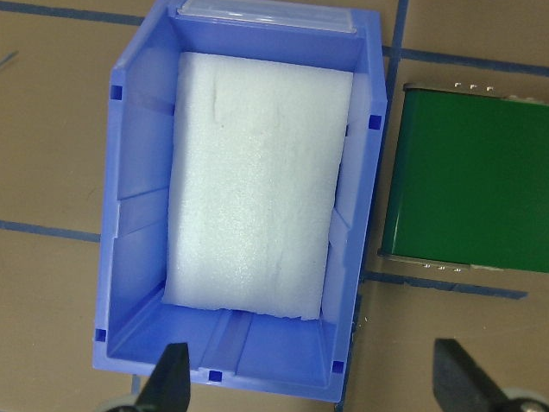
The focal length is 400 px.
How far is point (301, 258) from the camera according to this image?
1.371 ft

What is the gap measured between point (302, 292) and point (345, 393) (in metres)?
0.145

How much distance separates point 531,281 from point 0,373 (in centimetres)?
63.1

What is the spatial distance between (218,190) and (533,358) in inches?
15.77

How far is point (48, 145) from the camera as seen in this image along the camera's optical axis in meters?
0.446

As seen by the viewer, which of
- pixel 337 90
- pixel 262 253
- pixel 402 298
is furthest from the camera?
pixel 402 298

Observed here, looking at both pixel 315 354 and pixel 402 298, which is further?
pixel 402 298

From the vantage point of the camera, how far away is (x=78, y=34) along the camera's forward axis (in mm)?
429

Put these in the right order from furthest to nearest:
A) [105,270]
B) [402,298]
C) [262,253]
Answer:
[402,298]
[262,253]
[105,270]

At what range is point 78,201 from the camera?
453 mm

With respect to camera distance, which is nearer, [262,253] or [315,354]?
[315,354]

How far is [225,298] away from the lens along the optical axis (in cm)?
42.6

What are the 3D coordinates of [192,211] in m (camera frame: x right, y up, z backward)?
(-0.086, -0.005, -0.417)

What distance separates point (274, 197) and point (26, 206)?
0.940 feet

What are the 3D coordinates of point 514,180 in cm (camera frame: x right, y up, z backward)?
(21.9, 2.4, -36.1)

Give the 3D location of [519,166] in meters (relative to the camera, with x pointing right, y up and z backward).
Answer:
(0.222, 0.036, -0.359)

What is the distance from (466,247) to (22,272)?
1.589ft

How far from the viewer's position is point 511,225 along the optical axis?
0.366 metres

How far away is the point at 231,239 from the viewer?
1.376ft

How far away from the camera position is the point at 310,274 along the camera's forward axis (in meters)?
0.419

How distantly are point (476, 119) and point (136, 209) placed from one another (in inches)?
12.26

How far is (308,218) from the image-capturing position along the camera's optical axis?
412 mm
